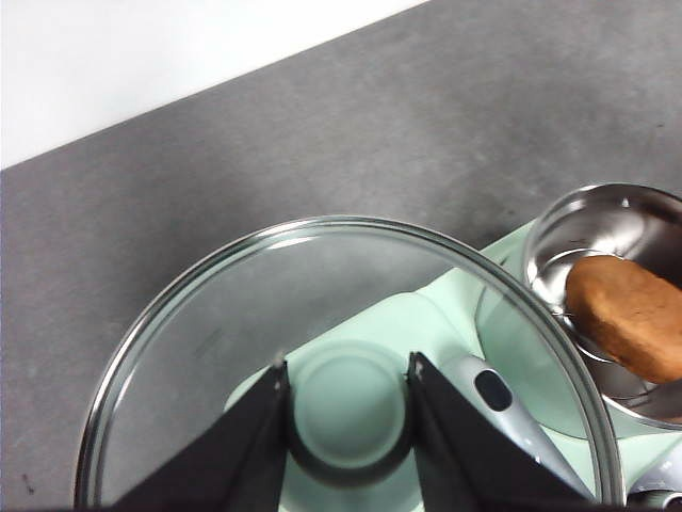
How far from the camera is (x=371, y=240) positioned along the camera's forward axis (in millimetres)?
188

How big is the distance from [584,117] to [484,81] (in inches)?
4.56

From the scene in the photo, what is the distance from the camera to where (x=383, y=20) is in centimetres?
58.1

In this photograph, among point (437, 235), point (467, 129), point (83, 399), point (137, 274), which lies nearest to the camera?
point (437, 235)

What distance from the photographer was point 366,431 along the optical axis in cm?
10.4

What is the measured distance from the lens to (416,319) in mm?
346

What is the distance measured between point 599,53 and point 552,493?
638 millimetres

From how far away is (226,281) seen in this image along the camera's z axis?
0.177 meters

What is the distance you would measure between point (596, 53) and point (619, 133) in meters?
0.118

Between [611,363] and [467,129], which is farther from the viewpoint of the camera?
[467,129]

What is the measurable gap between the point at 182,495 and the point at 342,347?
51 mm

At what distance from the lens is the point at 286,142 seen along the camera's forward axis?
0.498 m

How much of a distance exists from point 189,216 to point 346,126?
0.610 ft

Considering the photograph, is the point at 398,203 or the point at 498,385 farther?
the point at 398,203

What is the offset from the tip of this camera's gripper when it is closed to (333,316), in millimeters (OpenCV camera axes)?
(-13, 16, 248)

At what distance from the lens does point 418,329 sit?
1.119ft

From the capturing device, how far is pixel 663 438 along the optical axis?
1.112 feet

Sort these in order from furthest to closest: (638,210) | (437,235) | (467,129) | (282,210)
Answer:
(467,129) > (282,210) > (638,210) > (437,235)

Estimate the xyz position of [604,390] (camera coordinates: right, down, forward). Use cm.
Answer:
(18.3, 9.6, 34.8)

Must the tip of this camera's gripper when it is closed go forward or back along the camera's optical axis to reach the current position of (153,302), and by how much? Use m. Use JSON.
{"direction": "forward", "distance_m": 0.039}

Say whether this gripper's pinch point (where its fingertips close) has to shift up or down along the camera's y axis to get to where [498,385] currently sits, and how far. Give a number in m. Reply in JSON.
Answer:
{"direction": "down", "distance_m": 0.045}

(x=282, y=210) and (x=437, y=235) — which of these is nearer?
(x=437, y=235)

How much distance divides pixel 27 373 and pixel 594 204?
445 mm

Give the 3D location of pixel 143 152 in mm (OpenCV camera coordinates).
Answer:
(-205, -104, 485)

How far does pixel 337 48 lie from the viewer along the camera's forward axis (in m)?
0.558

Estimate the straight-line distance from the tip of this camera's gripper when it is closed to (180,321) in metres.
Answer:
0.075

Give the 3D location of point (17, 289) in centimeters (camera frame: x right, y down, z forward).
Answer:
(-28.4, 2.8, 41.6)
